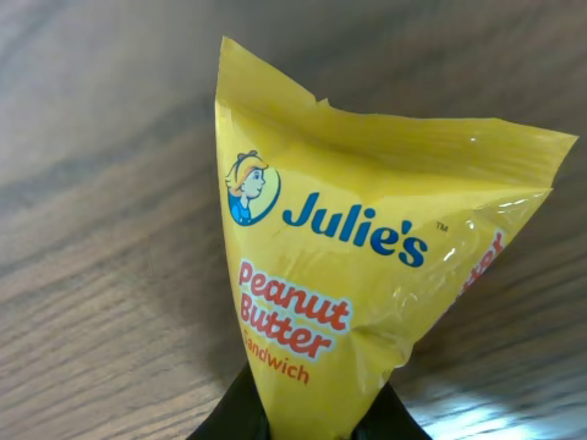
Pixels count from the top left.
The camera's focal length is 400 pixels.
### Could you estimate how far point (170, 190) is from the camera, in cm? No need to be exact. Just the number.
13

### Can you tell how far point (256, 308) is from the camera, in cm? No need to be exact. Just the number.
6

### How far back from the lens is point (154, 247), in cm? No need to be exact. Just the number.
13

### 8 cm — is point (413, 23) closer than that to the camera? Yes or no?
no

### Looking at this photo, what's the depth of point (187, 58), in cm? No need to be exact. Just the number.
13

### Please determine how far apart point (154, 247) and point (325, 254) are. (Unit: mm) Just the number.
89

